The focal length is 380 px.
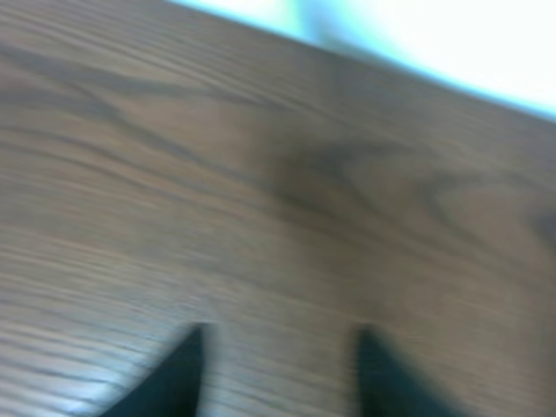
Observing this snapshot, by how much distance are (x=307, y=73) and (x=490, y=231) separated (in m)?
0.205

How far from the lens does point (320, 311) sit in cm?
28.5

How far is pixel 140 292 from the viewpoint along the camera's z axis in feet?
0.883

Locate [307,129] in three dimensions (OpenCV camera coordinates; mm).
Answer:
(24, -66, 311)

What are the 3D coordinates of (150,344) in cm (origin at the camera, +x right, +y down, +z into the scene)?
(-9.0, 9.6, 26.4)

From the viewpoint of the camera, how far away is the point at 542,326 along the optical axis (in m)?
0.308

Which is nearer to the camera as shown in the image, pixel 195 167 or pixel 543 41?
pixel 195 167

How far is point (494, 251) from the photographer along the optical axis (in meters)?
0.315

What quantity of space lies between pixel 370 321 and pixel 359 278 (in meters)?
0.033

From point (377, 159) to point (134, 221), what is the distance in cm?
19.9

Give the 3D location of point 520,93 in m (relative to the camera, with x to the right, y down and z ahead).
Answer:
(0.229, -0.109, 0.353)

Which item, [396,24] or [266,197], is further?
[396,24]

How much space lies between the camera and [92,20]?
0.304m

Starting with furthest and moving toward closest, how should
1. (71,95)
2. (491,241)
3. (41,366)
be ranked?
(491,241) > (71,95) > (41,366)

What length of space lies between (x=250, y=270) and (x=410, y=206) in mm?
142

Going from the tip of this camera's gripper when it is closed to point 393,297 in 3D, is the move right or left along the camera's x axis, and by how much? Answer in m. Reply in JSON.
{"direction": "right", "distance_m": 0.092}

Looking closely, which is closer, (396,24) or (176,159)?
(176,159)

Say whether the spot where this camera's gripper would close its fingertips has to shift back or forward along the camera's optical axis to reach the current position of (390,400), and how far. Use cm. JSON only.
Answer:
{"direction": "back", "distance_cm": 3.6}

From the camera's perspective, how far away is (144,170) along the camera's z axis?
0.938 ft

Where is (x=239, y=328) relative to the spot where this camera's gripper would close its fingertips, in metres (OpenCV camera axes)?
(-0.027, 0.054, 0.179)

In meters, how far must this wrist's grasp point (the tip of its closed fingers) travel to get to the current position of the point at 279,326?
0.191

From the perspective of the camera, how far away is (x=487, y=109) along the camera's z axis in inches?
13.43

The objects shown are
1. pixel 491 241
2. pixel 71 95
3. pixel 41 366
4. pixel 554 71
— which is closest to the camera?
pixel 41 366

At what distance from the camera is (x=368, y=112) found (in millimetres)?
323

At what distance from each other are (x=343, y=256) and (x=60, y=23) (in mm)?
293

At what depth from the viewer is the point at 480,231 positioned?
0.316 metres

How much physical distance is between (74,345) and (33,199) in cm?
10.9
